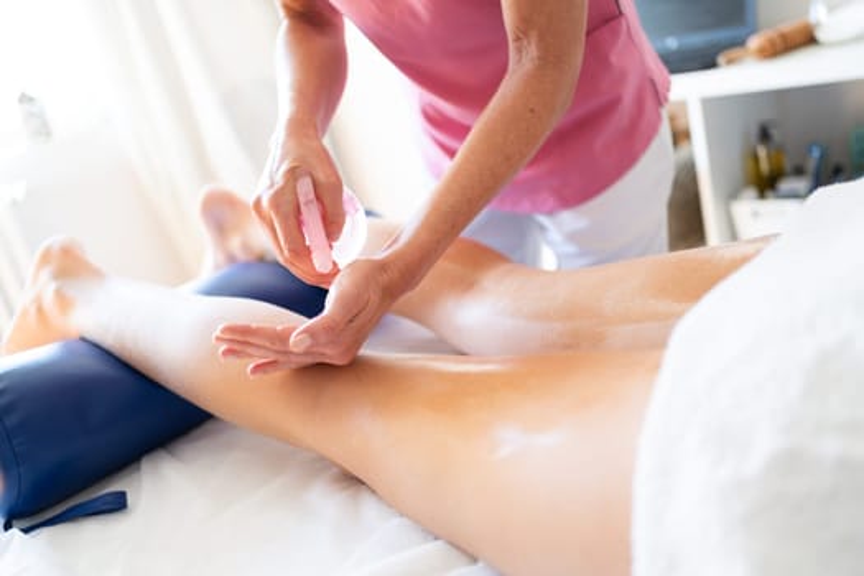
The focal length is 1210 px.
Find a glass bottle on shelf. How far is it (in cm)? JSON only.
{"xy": [766, 160], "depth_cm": 276.2}
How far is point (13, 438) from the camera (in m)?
1.631
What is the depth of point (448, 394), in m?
1.435
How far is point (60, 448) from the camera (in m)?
1.648
